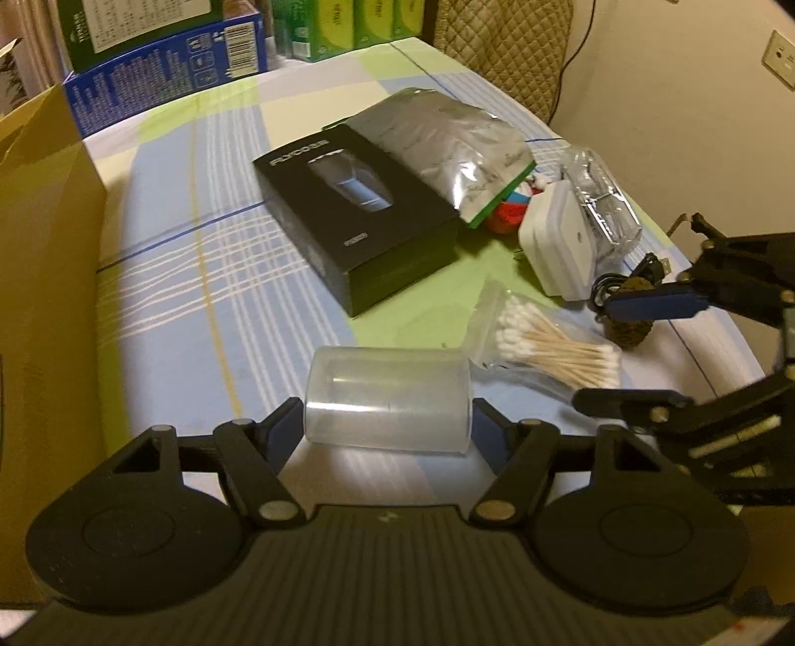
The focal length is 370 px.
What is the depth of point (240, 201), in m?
0.264
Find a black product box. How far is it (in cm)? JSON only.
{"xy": [368, 225], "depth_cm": 19.6}
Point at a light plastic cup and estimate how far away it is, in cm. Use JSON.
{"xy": [371, 398], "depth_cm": 14.3}
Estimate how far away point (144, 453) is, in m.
0.074
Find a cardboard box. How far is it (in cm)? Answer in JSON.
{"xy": [178, 66], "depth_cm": 32.4}
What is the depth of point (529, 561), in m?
0.045
